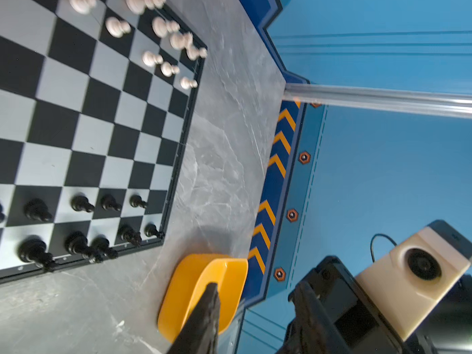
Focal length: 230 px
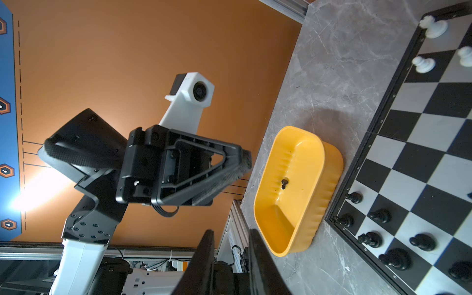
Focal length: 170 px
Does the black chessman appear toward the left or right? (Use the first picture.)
left

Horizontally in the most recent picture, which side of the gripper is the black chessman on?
right

